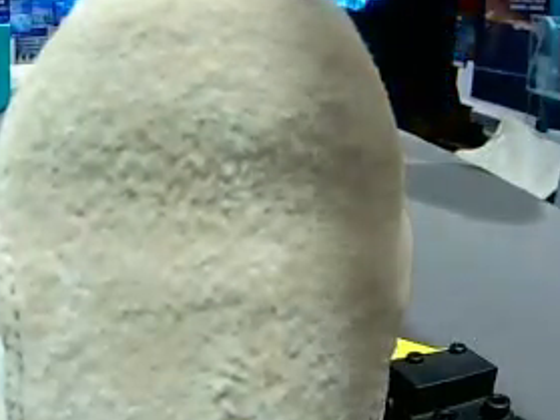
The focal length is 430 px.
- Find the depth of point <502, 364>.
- Roughly 16 cm.
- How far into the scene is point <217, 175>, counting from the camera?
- Roughly 5 cm from the viewpoint.
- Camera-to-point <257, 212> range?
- Its depth is about 5 cm.
